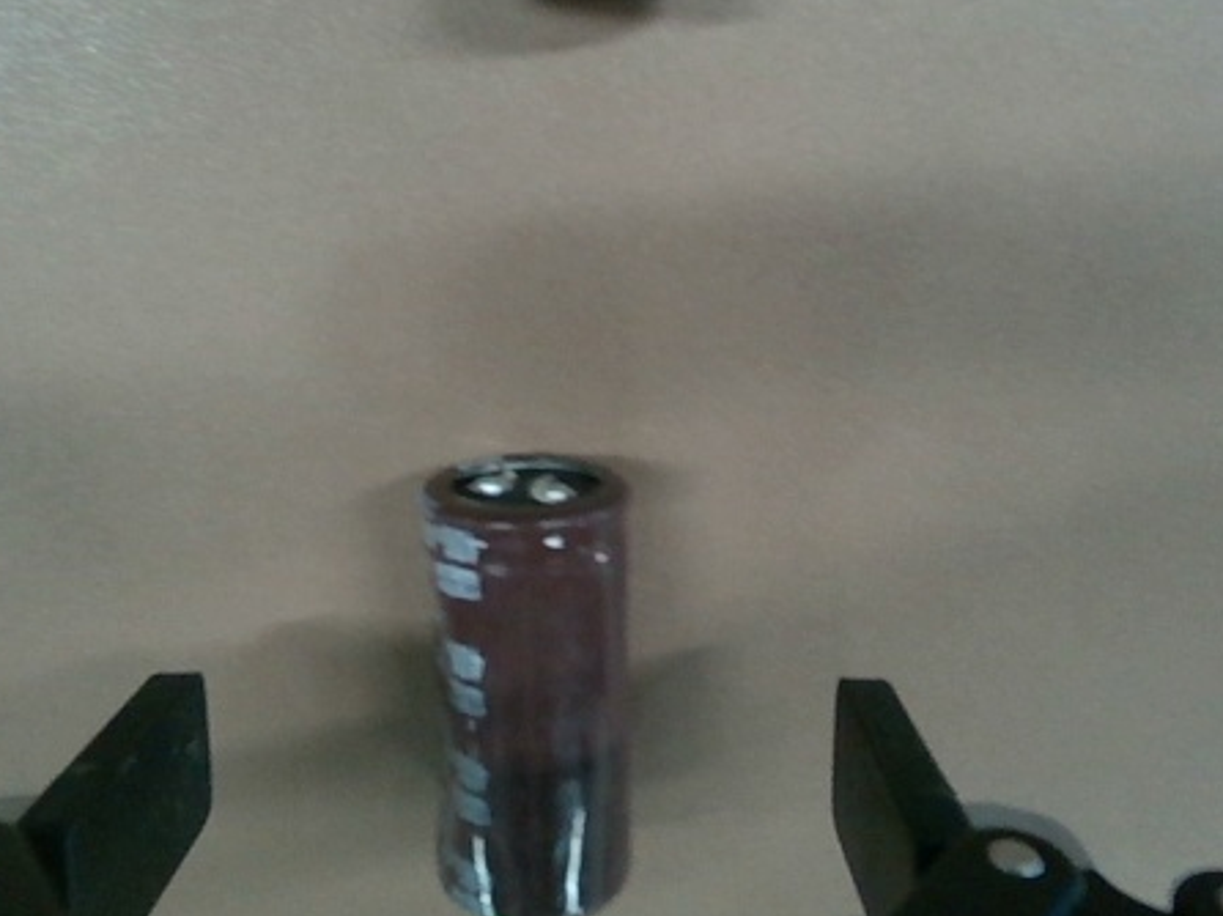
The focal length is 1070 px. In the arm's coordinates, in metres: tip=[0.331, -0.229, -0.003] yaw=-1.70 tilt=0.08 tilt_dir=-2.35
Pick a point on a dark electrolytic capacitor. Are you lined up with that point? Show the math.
Dark electrolytic capacitor: pixel (525, 695)
Spot straight below the gripper: (520, 737)
Error right in the image: about 0.001 m
Error up in the image: about 0.017 m
Image right, in the arm's axes = (cos(yaw), sin(yaw)) = (cos(-1.70), sin(-1.70)) = (-0.129, -0.992)
Image up, in the arm's axes = (-sin(yaw), cos(yaw)) = (0.992, -0.129)
Move = error right * image right + error up * image up = 0.001 * (-0.129, -0.992) + 0.017 * (0.992, -0.129) = (0.017, -0.003) m
Goal = tip + move = (0.331, -0.229) + (0.017, -0.003) = (0.348, -0.232) m
Distance to move = sqrt(0.017^2 + (-0.003)^2) = 0.017 m
Lined up (within 0.02 m)? 0.017 < 0.02, so yes
